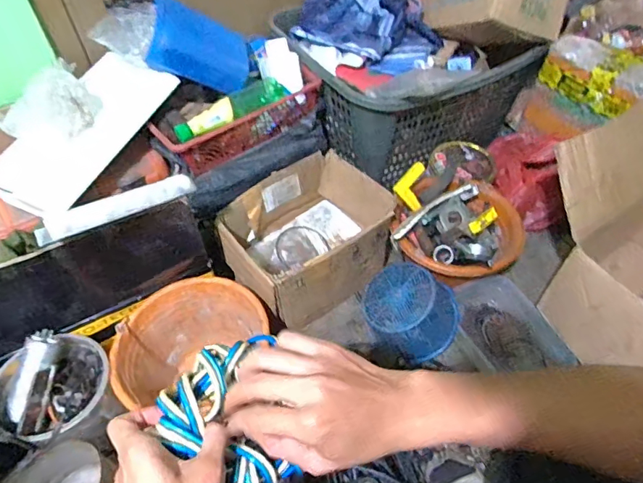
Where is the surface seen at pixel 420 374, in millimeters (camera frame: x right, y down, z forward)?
(74, 100, 339)

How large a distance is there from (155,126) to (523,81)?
80.9cm

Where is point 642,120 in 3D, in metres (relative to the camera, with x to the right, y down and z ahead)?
(0.576, -0.216, 0.822)

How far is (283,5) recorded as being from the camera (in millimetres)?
1083

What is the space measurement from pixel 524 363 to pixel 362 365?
64.9 centimetres

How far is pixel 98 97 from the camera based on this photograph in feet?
2.808

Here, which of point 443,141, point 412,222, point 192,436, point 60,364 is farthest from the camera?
point 443,141

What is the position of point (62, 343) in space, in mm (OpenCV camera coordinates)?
(-411, 165, 752)

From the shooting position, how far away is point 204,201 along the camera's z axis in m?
0.910

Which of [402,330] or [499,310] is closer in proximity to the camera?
[402,330]

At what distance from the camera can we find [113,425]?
346 mm

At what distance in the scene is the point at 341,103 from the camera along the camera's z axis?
0.954 meters

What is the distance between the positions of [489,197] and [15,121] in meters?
0.871

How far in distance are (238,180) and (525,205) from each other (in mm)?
654

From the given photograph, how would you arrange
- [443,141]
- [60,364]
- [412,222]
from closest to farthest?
1. [60,364]
2. [412,222]
3. [443,141]

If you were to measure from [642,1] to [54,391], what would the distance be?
2351mm

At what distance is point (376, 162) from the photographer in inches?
40.03

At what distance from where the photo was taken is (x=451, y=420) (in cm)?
32.8

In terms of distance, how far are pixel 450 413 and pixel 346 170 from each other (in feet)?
2.244

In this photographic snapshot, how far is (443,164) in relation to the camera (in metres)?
1.035

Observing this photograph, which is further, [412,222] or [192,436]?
[412,222]

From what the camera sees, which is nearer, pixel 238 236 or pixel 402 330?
pixel 402 330

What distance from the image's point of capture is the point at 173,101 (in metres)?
0.940
